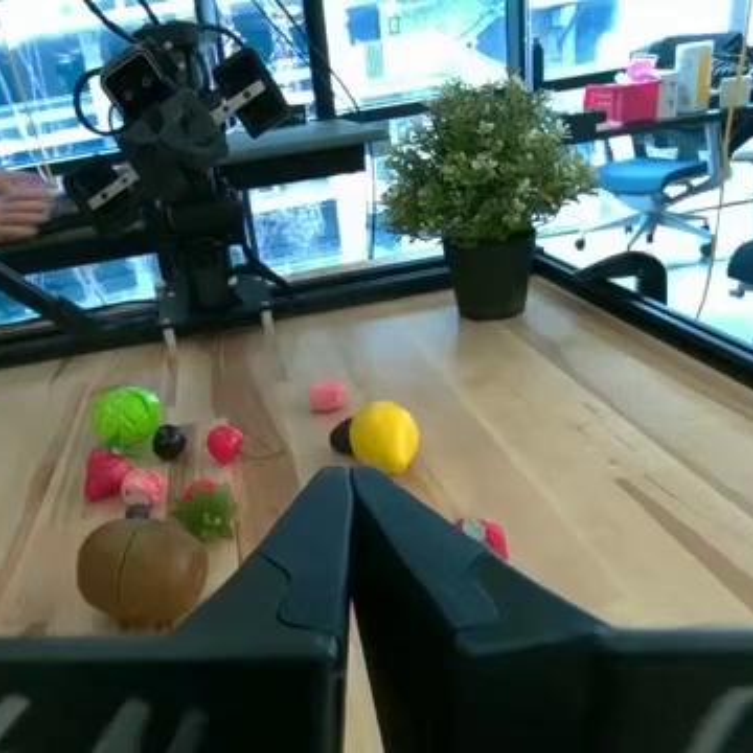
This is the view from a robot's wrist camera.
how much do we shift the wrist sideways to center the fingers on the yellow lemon 4.9 cm right
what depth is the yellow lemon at 42.2 cm
